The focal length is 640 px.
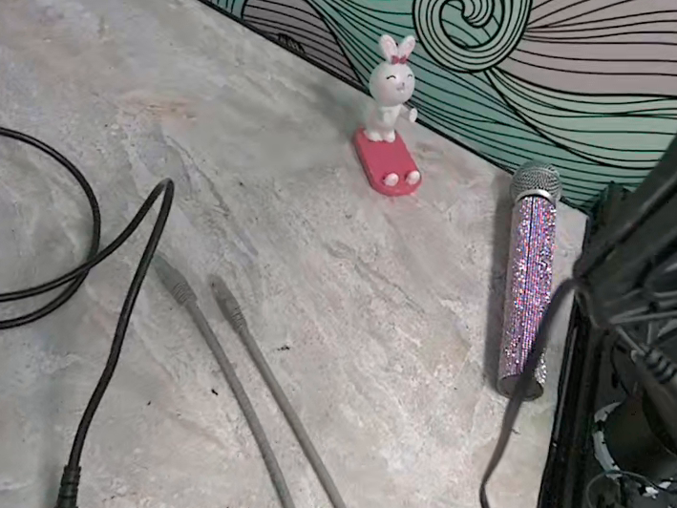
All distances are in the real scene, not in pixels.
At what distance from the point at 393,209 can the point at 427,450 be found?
214mm

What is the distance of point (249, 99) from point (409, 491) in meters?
0.367

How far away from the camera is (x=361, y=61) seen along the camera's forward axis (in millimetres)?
740

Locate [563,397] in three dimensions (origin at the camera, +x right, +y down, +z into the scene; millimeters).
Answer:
(194, 115, 528)

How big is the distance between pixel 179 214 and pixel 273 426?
0.180 meters

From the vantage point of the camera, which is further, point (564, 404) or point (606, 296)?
point (564, 404)

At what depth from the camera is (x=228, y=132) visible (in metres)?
0.591

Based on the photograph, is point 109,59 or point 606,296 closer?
point 606,296

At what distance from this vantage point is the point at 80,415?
1.365 ft

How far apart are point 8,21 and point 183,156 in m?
0.197

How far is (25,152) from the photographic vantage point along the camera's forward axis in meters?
0.522

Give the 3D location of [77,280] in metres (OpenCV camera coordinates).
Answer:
(-0.178, 0.018, 0.466)

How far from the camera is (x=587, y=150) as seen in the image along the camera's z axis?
0.699m

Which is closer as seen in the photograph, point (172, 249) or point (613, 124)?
point (172, 249)

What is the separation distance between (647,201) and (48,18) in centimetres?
60.1

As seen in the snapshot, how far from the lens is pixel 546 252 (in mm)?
551

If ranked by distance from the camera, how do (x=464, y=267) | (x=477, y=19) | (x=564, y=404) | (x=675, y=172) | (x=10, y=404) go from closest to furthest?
(x=675, y=172) < (x=10, y=404) < (x=564, y=404) < (x=464, y=267) < (x=477, y=19)

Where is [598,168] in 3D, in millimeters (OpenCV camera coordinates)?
(298, -90, 707)

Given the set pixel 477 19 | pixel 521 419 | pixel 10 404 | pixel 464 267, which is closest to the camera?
pixel 10 404

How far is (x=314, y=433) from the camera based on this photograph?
44.7 centimetres

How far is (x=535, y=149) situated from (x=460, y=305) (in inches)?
10.35

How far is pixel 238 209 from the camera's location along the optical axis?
54.3cm

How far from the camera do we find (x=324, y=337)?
0.493 metres
